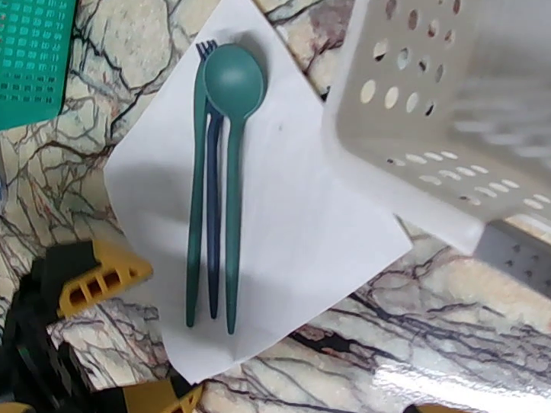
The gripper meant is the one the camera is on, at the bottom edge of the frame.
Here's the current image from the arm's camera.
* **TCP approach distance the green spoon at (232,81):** 221 millimetres
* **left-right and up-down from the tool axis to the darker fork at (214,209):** left by 8 millimetres, down by 96 millimetres
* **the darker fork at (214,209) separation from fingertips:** 230 millimetres
